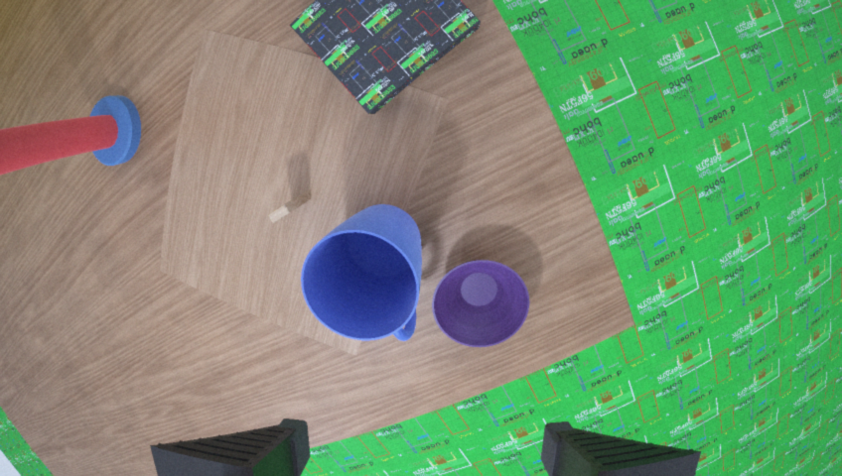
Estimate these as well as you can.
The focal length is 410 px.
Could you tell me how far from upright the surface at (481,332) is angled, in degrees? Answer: 34°
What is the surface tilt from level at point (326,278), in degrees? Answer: 87°
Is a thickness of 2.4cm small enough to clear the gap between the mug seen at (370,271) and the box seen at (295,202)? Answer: Yep
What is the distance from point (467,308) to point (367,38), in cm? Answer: 29.6cm
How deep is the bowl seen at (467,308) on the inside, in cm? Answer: 3.9cm
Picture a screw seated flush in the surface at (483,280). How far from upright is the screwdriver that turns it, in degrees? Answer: 1°
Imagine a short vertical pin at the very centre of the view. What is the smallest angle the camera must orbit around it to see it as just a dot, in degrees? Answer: 18°
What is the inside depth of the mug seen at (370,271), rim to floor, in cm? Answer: 11.7cm
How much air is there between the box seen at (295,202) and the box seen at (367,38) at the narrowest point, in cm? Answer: 11.0cm
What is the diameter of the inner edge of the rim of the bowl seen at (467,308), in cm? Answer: 9.4cm
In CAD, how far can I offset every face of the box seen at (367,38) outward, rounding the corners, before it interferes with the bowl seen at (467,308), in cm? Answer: 16.6cm
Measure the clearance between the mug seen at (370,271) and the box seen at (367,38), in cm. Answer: 9.0cm
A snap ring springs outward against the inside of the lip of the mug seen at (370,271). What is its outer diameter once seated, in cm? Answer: 9.2cm
